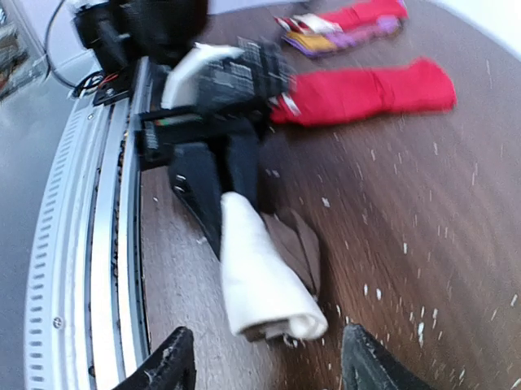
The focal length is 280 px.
### Before grasping the red sock located at (348, 95), what lateral and vertical alignment move is needed in centimetres? No need to be exact. Answer in a sentence.
Aiming the tool tip at the red sock located at (348, 95) without moving forward requires 9cm to the right and 7cm up.

### how much further does the gripper need to advance to be level with the red sock located at (348, 95)
In centimetres, please. No need to be exact. Answer in a sentence.
Along the gripper's pointing direction, the red sock located at (348, 95) lies ahead of the fingertips by 22cm.

